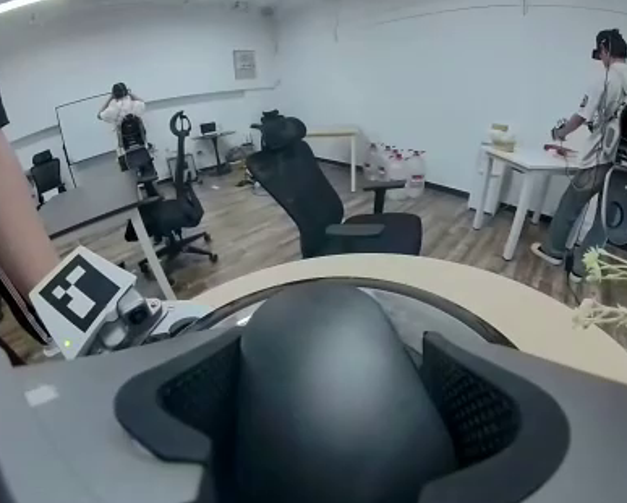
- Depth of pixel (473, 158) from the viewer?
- That's 2227 millimeters.
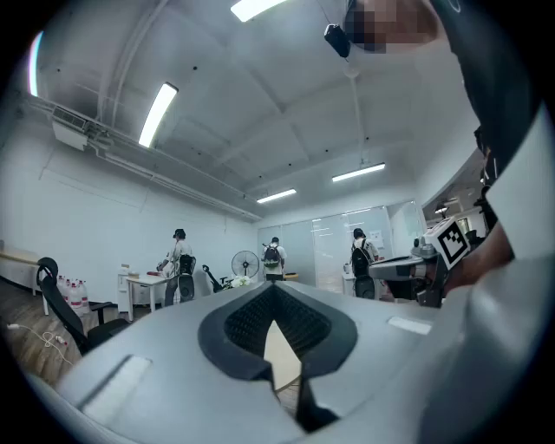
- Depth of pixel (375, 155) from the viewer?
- That's 2920 millimeters.
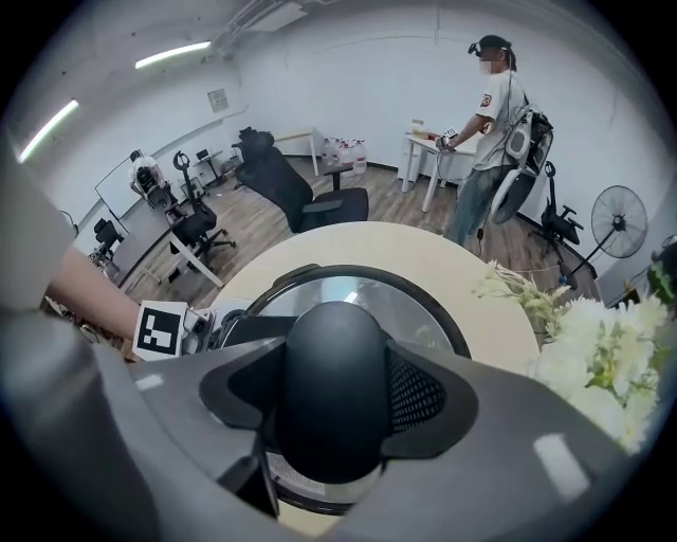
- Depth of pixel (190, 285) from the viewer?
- That's 1453 millimeters.
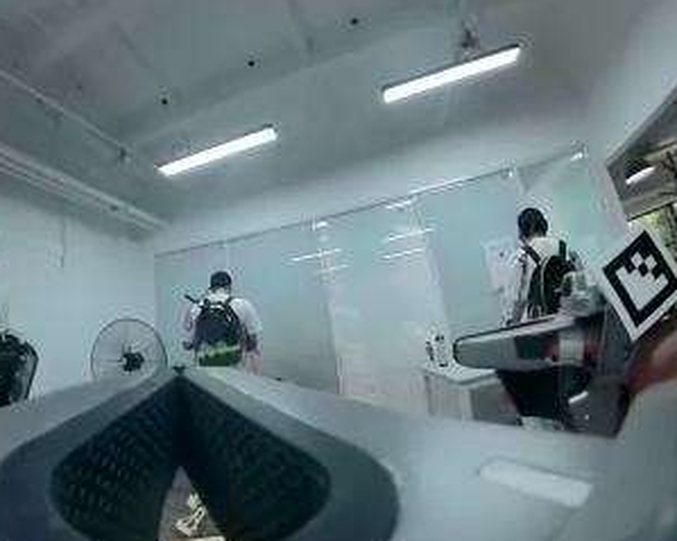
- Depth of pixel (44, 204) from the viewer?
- That's 2569 millimeters.
